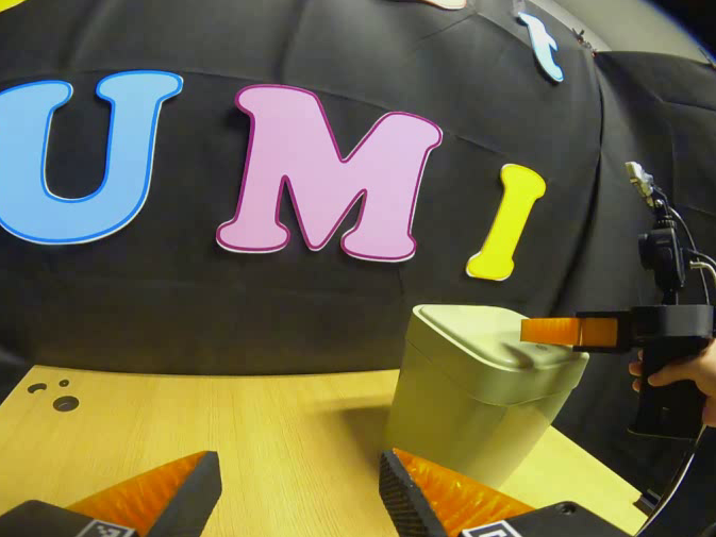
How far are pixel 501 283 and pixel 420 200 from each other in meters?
0.334

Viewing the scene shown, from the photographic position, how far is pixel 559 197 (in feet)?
2.486

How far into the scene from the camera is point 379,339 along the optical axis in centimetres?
69.2

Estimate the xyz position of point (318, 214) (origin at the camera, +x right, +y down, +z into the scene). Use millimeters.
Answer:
(-60, -98, 533)

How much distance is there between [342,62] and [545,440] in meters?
0.875

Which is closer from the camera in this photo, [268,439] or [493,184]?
[268,439]

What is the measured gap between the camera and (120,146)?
0.360 metres

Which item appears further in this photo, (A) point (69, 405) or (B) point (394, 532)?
(A) point (69, 405)

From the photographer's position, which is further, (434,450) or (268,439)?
(268,439)

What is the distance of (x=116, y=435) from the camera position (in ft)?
1.212

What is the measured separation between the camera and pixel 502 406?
0.305m

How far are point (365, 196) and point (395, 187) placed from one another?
0.058 metres

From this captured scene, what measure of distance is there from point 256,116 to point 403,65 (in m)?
0.281

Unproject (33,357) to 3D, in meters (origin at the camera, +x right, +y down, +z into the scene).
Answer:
(-0.623, 0.179, 0.414)

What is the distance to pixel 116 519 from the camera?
5.5 centimetres

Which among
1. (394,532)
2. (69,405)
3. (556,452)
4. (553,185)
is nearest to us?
(394,532)

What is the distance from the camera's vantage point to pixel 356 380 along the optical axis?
0.710 meters

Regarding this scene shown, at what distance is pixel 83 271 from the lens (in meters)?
0.401

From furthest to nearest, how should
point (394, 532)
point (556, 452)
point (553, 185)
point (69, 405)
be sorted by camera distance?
1. point (553, 185)
2. point (556, 452)
3. point (69, 405)
4. point (394, 532)

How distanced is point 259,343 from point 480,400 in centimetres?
42.0

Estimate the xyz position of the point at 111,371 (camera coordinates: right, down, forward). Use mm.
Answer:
(-481, 222, 512)

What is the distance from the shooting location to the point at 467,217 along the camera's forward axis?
0.657m

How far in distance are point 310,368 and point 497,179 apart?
594 mm
